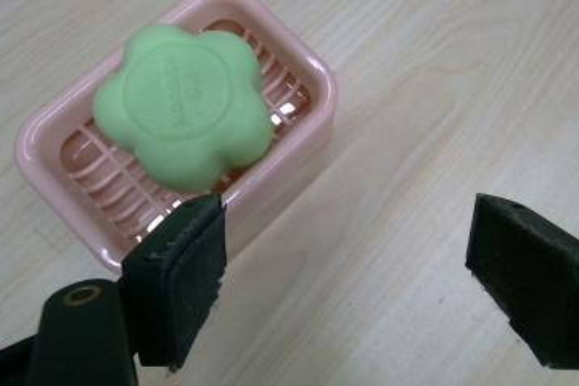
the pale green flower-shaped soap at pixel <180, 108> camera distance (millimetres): 124
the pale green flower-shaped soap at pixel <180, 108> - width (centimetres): 6.3
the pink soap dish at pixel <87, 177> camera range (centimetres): 15.1
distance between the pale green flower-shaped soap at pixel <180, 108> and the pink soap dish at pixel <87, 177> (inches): 2.5
